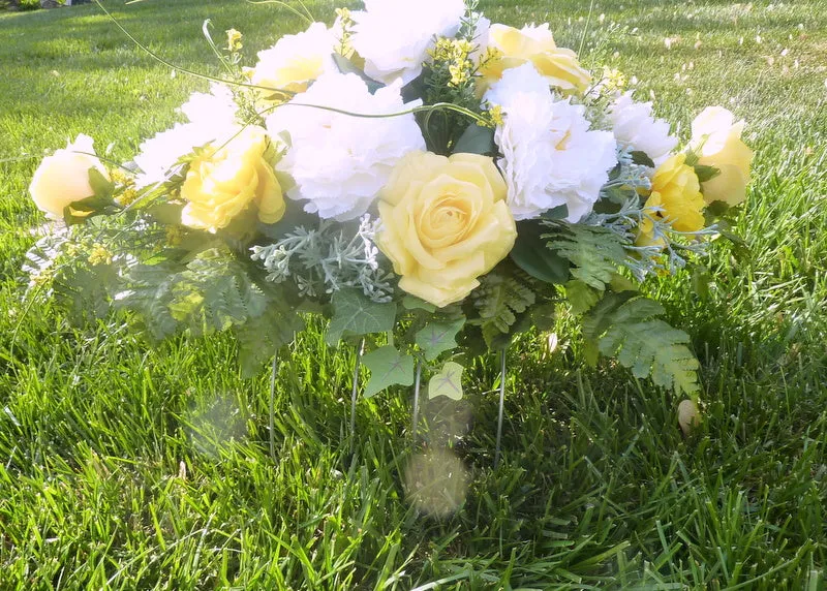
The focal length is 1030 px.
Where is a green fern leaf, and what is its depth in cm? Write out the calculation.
Position in the image: (642, 341)
Edges: (594, 306), (698, 385)
Size in the image = √((698 − 594)² + (385 − 306)²) = 131 px
Physical size ≈ 9.3 cm
Distance = focal length × physical size ÷ size in the image = 1030 × 9.3 ÷ 131 = 73.1 cm
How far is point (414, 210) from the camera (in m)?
0.69
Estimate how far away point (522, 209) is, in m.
0.70
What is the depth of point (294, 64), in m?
0.80
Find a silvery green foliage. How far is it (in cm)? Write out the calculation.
Position in the image: (329, 259)
Edges: (252, 252), (392, 274)
Size in the image = √((392 − 252)² + (274 − 252)²) = 142 px
Physical size ≈ 9.9 cm
Distance = focal length × physical size ÷ size in the image = 1030 × 9.9 ÷ 142 = 71.8 cm
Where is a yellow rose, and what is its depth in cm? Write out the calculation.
Position in the image: (445, 223)
Edges: (436, 304), (453, 155)
Size in the image = √((453 − 436)² + (304 − 155)²) = 150 px
Physical size ≈ 10.0 cm
Distance = focal length × physical size ÷ size in the image = 1030 × 10.0 ÷ 150 = 68.7 cm
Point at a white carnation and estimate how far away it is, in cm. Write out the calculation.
Position in the image: (548, 149)
Edges: (509, 70), (581, 217)
Size in the image = √((581 − 509)² + (217 − 70)²) = 164 px
Physical size ≈ 11.1 cm
Distance = focal length × physical size ÷ size in the image = 1030 × 11.1 ÷ 164 = 69.7 cm
